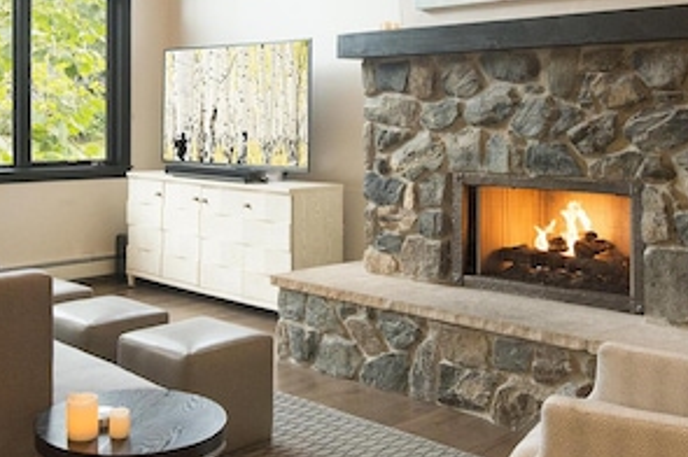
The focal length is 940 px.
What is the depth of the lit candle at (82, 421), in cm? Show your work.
Endpoints: (82, 392), (82, 443)
Actual size ≈ 11.4 cm
Size in the image = 443 - 392 = 51 px
Depth = focal length × actual size / size in the image = 940 × 11.4 / 51 = 210.1 cm
